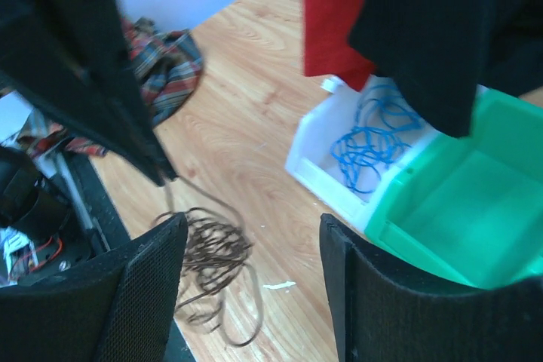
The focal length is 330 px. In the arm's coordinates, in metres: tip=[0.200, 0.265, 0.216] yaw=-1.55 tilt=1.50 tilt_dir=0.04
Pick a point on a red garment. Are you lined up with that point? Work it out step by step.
Red garment: pixel (330, 58)
Going straight down, the gripper lands at: (314, 322)
Error right in the image ≈ 0.052 m
Error up in the image ≈ 0.202 m
Image right, in the arm's axes = (cos(yaw), sin(yaw)) = (cos(-1.55), sin(-1.55)) = (0.021, -1.000)
Image up, in the arm's axes = (-sin(yaw), cos(yaw)) = (1.000, 0.021)
Move = error right × image right + error up × image up = 0.052 × (0.021, -1.000) + 0.202 × (1.000, 0.021) = (0.203, -0.048) m
Target = tip + move = (0.200, 0.265) + (0.203, -0.048) = (0.403, 0.217) m
Length of the move = √(0.203² + (-0.048)²) = 0.209 m
Lined up (within 0.02 m)? 0.209 ≥ 0.02, so no
